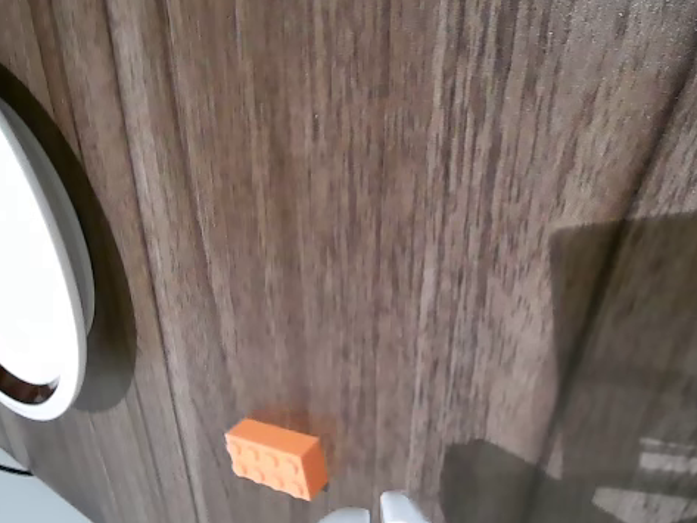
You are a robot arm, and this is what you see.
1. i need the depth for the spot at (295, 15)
It's 12.1 cm away.
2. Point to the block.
(276, 455)
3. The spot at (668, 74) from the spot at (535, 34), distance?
Best guess: 2.2 cm.
